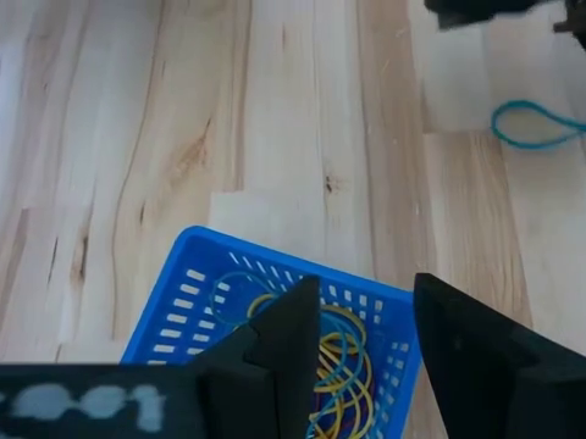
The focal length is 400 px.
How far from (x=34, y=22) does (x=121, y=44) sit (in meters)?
0.087

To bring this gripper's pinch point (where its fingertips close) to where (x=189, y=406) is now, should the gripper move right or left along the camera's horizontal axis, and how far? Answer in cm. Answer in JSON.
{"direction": "left", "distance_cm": 3.1}

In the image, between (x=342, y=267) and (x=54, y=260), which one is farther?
(x=54, y=260)

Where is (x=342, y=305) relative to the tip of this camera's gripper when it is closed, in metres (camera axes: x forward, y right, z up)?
(0.080, 0.002, -0.021)

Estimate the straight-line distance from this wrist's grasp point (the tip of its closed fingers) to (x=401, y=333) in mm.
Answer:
70

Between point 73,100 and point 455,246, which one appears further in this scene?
point 73,100

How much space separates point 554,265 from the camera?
0.192 m

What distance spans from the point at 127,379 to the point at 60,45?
36.2 cm

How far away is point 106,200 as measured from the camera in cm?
26.7

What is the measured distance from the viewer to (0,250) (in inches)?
10.71

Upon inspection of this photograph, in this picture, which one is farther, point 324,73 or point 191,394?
point 324,73

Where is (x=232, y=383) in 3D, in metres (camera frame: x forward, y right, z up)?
(0.039, -0.006, -0.016)

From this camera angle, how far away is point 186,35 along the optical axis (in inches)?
11.80

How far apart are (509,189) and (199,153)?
0.190m

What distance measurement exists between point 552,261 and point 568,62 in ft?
0.420

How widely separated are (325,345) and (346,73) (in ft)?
0.565

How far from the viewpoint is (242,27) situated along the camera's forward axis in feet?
0.955

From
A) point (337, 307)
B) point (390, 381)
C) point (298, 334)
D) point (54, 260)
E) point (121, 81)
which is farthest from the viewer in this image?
point (121, 81)

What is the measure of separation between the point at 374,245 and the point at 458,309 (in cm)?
14.0

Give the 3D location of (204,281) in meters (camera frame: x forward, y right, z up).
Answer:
(0.198, -0.042, -0.030)

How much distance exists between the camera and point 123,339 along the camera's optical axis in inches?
9.18

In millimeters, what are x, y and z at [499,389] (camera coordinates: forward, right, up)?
(60, 33, -27)

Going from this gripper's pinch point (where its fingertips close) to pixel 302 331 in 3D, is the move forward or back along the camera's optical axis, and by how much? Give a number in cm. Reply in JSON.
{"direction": "back", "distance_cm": 3.3}

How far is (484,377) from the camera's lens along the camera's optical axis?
6.5 centimetres

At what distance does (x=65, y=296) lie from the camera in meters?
0.251

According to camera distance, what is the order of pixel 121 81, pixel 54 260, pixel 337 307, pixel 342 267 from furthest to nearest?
1. pixel 121 81
2. pixel 54 260
3. pixel 342 267
4. pixel 337 307

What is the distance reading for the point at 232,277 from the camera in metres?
0.210
